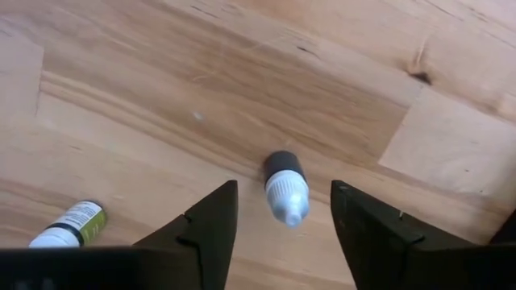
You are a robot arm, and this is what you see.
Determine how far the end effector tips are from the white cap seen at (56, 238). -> About 10.7 centimeters.
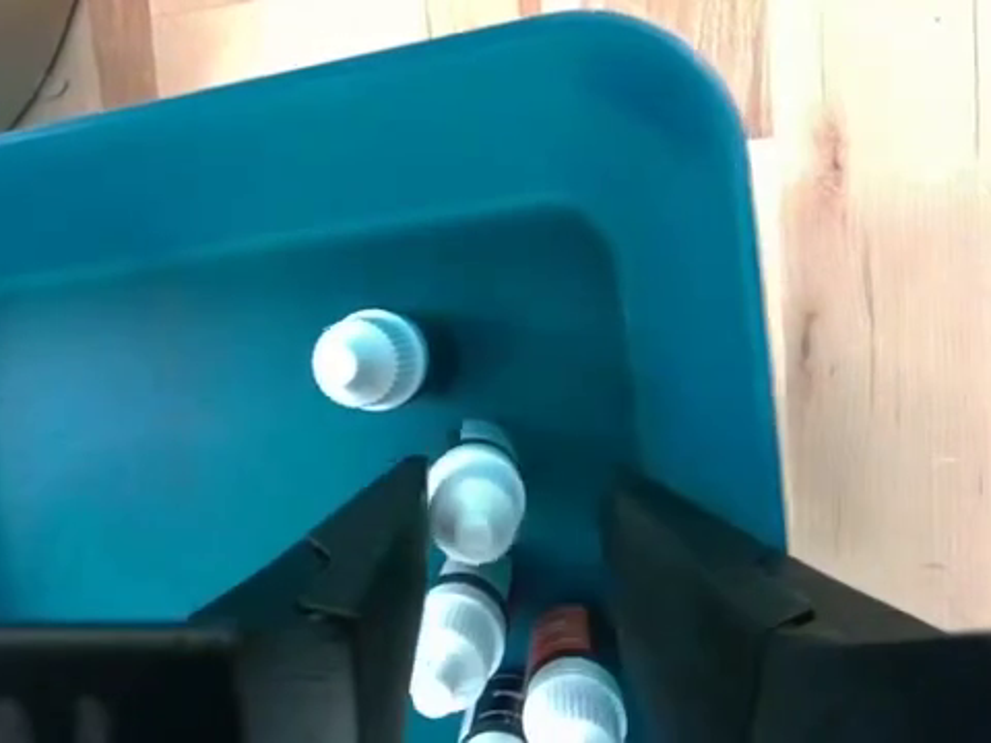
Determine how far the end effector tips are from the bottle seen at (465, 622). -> About 2.3 centimeters.
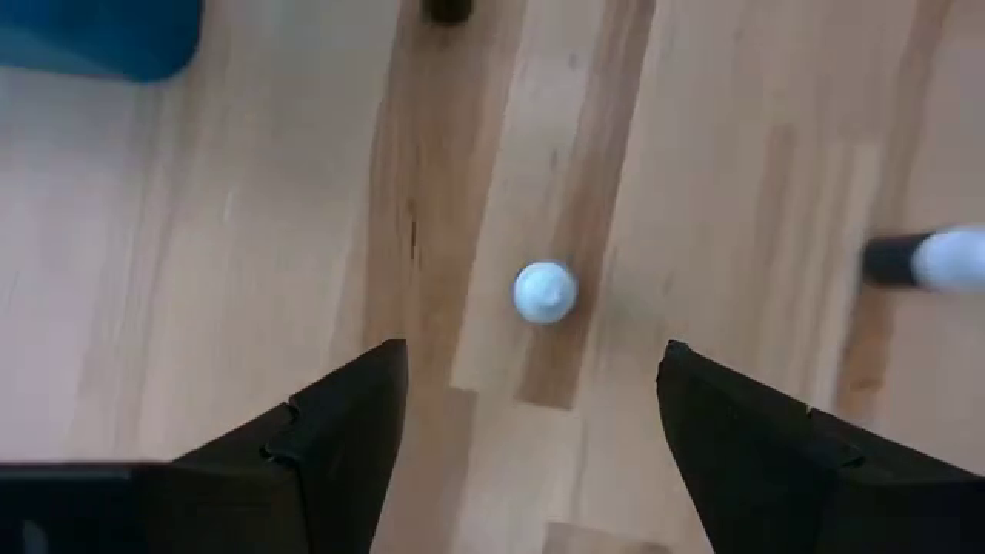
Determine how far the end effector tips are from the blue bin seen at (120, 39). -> About 15.3 centimeters.
